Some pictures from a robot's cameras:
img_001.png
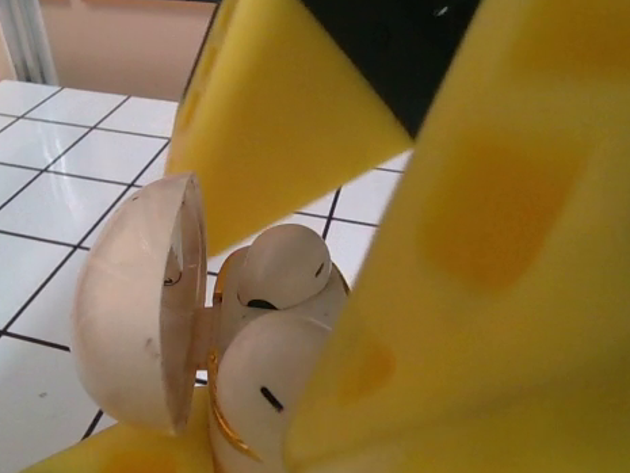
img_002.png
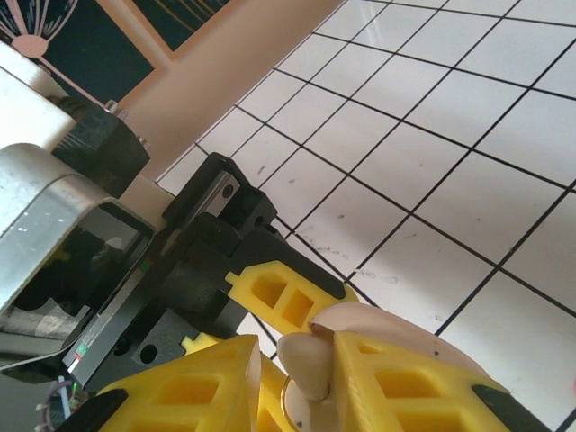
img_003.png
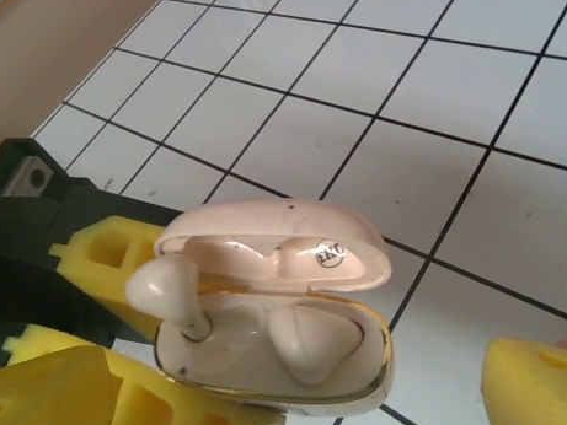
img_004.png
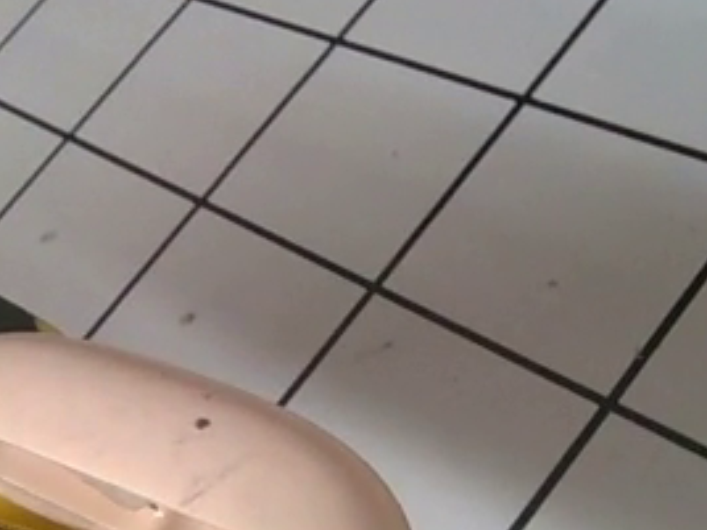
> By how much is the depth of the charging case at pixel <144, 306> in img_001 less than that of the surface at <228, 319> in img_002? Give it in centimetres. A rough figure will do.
9 cm
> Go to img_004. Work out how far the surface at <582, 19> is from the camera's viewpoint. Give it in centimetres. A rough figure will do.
46 cm
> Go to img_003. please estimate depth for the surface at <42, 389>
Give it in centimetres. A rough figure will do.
7 cm
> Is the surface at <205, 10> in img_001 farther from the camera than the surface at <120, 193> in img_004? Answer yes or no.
yes
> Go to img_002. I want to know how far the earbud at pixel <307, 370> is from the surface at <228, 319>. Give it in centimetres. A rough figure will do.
7 cm
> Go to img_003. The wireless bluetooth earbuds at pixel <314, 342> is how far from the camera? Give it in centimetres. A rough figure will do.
10 cm
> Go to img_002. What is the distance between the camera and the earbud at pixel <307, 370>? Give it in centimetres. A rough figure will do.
10 cm
